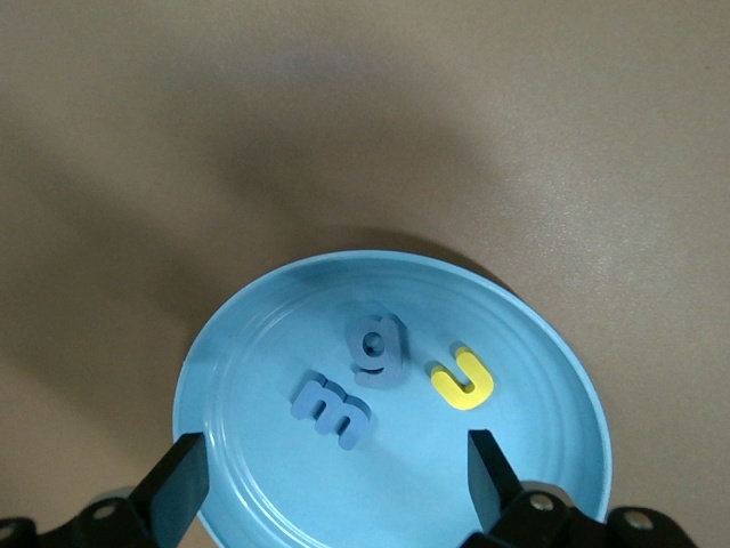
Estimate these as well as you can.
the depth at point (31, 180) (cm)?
The z-distance from the camera to point (31, 180) is 21.9 cm.
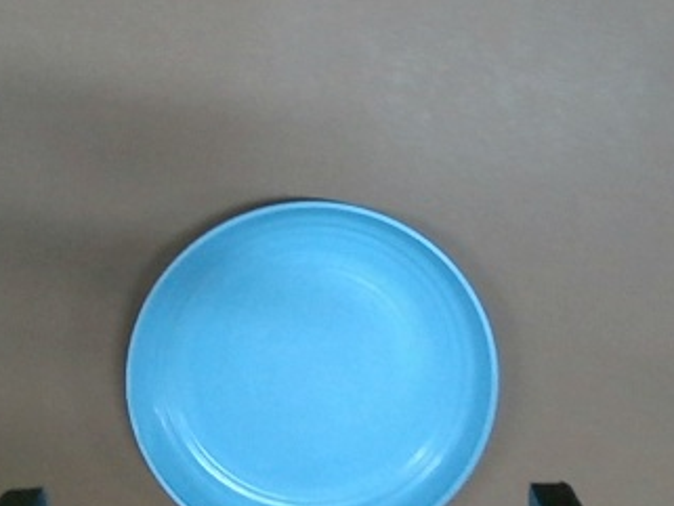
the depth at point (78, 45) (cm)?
The z-distance from the camera to point (78, 45) is 42.3 cm.
